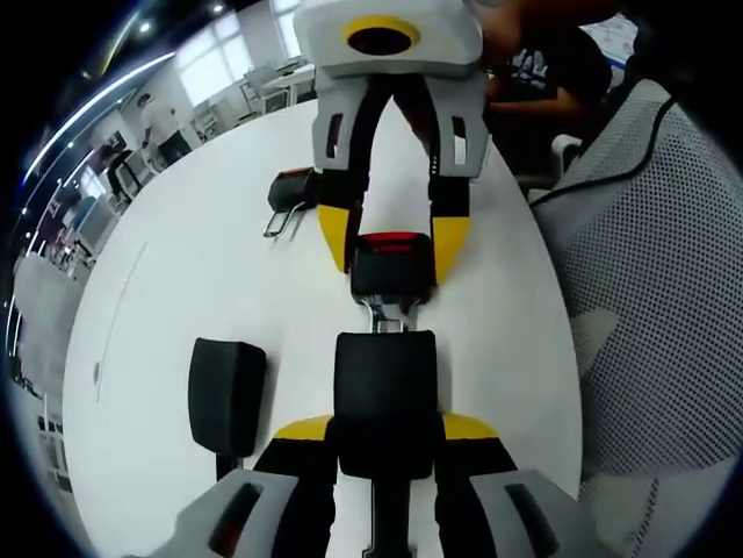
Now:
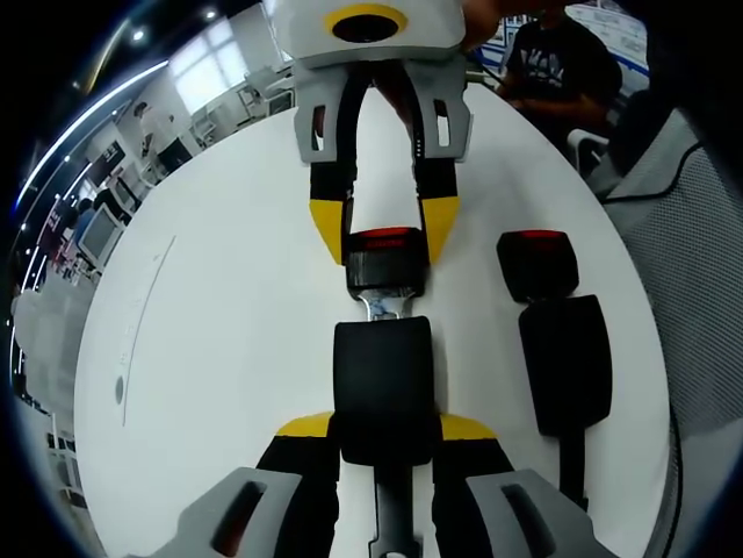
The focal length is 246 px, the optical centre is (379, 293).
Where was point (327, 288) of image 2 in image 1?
[217, 293]
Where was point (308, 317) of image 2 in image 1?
[201, 316]
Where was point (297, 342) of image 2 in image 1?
[191, 334]
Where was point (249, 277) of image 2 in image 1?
[176, 279]
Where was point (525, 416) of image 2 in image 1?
hidden
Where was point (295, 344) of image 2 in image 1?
[190, 336]
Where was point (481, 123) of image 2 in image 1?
hidden
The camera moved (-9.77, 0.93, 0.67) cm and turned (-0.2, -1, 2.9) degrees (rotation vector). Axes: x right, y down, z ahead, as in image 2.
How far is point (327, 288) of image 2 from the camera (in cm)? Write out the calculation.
Match in image 1: (217, 293)
Lens distortion: too large to triangulate
Estimated depth ≈ 17.0 cm
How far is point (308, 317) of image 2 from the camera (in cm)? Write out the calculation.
Match in image 1: (201, 316)
Lens distortion: too large to triangulate
Estimated depth ≈ 16.2 cm
